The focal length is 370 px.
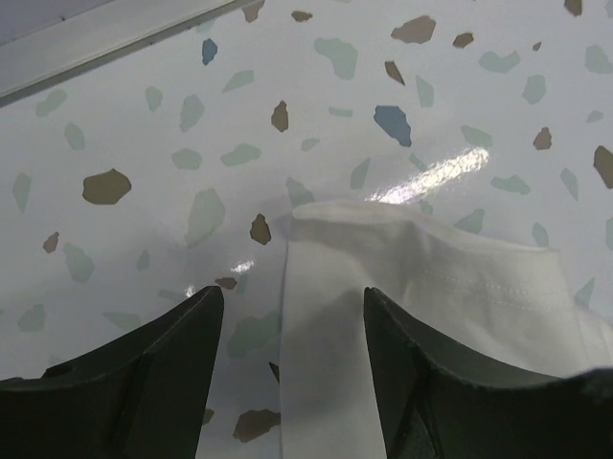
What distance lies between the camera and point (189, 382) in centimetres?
10.6

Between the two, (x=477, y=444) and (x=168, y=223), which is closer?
(x=477, y=444)

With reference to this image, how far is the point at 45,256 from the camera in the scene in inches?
5.81

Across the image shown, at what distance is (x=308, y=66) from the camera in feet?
0.525

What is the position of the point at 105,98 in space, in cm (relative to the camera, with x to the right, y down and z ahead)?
(-8.5, -5.5, 15.2)

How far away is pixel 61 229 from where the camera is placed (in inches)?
5.85

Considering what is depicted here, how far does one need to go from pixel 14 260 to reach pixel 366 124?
154 millimetres

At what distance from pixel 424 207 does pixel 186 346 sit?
0.111 metres

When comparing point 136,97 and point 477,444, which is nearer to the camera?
point 477,444

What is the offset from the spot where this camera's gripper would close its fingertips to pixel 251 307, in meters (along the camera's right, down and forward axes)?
(-0.017, 0.007, 0.006)

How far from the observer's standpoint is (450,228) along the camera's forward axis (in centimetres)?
16.3

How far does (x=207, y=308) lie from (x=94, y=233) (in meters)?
0.064

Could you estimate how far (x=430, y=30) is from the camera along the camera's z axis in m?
0.166

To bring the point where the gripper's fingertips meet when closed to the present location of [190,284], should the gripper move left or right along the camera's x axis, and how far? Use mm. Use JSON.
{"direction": "left", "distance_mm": 42}

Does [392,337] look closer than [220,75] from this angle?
Yes

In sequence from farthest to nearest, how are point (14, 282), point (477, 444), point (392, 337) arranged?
point (14, 282)
point (392, 337)
point (477, 444)

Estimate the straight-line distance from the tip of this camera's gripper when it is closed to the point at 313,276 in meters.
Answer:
0.014

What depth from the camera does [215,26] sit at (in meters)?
0.157

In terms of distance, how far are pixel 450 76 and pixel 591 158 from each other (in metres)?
0.076

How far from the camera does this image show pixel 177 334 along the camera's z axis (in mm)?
96

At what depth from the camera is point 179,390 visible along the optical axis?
0.099m

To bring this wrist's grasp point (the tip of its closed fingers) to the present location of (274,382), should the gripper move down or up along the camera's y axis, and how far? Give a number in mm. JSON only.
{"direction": "down", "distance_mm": 38}

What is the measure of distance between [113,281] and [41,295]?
0.092ft

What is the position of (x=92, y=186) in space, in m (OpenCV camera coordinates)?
(-0.089, -0.019, 0.150)

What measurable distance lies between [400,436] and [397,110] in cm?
12.7

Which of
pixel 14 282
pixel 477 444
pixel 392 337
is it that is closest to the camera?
pixel 477 444

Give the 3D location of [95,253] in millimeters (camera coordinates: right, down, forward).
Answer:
(-88, 9, 149)
